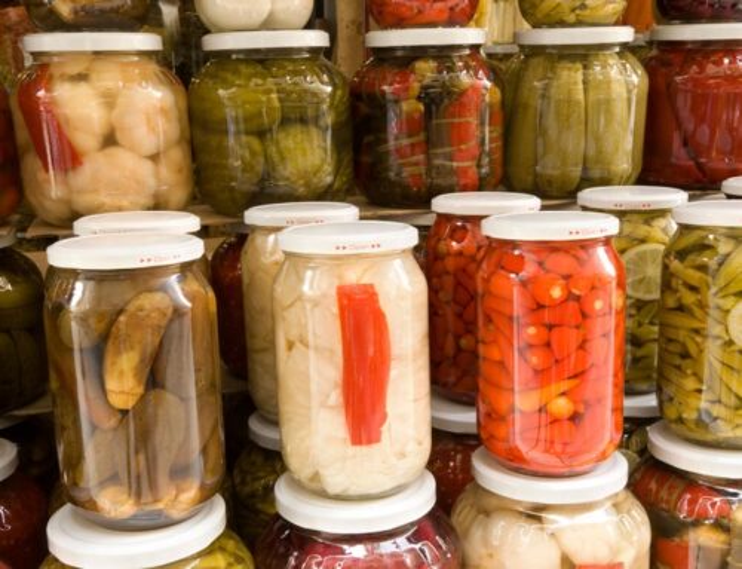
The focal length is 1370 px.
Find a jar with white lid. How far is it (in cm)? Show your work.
Position in the image: (134, 376)
Opposite edges: (122, 236), (149, 528)
Size in the image = sqrt((149 - 122)^2 + (528 - 236)^2) = 293 px
Real size ≈ 16.9 cm
Depth = focal length * real size / size in the image = 1370 * 16.9 / 293 = 79.0 cm
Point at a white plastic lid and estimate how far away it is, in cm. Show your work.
Position in the image: (353, 510)
Opposite edges: (276, 508), (434, 505)
Size in the image = sqrt((434 - 276)^2 + (508 - 505)^2) = 158 px
Real size ≈ 9.4 cm
Depth = focal length * real size / size in the image = 1370 * 9.4 / 158 = 81.5 cm
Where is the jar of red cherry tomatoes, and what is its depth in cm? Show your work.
Position in the image: (552, 342)
Opposite edges: (552, 211), (552, 476)
Size in the image = 476 - 211 = 265 px
Real size ≈ 15.9 cm
Depth = focal length * real size / size in the image = 1370 * 15.9 / 265 = 82.2 cm
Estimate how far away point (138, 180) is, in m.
0.905
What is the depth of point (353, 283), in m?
0.794
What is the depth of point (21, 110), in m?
0.903
